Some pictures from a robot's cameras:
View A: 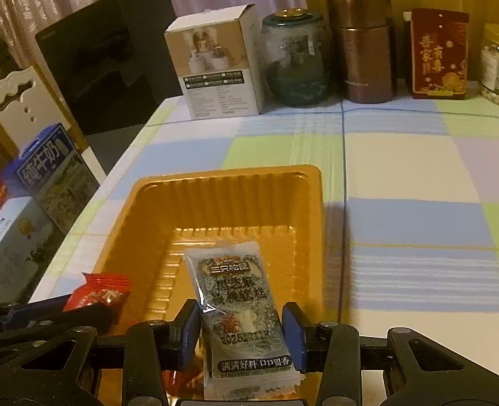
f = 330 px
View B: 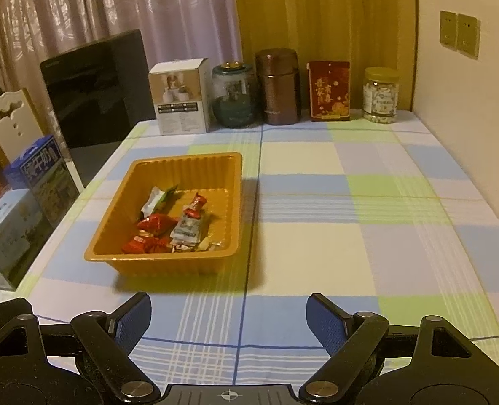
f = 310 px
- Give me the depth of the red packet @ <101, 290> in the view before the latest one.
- Approximately 182 millimeters.
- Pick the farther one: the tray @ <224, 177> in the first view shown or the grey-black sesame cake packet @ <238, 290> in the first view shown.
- The tray is deeper.
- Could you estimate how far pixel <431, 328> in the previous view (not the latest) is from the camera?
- That's 243 millimeters.
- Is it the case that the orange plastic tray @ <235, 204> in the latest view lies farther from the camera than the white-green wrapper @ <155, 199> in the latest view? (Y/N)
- N
